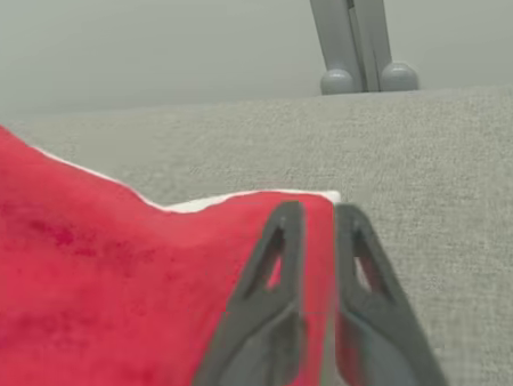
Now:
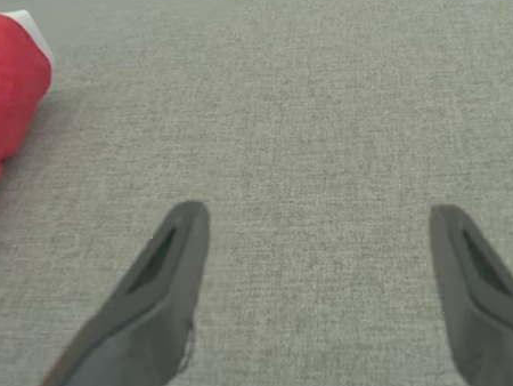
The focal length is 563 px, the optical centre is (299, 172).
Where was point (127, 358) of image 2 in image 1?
on the gripper
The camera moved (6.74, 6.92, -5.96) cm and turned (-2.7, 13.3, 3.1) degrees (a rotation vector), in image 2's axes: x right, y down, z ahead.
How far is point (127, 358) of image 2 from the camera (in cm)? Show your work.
Same point in image 1: it moves with the camera, so can't triangulate
Depth by eye ≈ 7.3 cm
